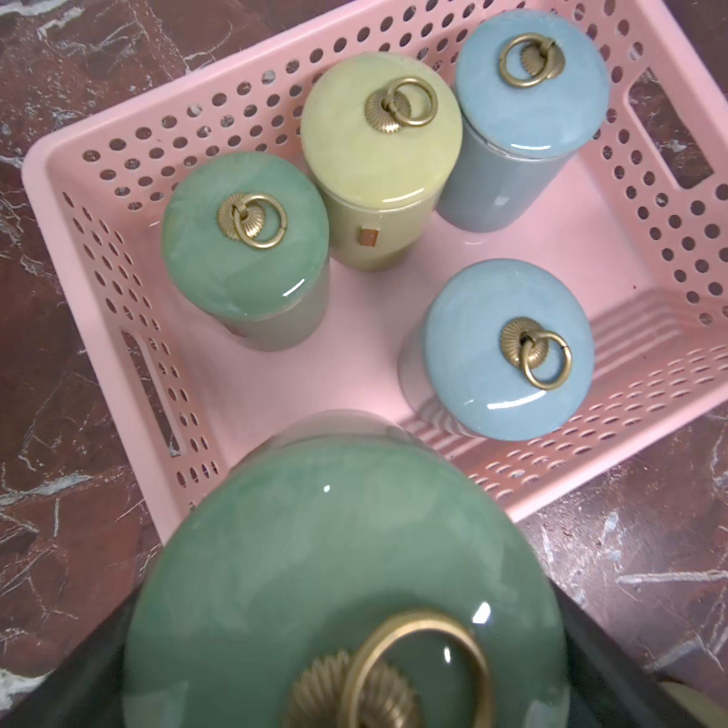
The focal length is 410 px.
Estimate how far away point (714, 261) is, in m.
0.239
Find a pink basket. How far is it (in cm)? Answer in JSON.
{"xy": [706, 312], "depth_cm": 25.6}
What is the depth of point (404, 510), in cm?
6.8
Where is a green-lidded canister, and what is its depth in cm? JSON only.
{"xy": [245, 221], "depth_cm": 18.2}
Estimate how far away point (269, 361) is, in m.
0.270
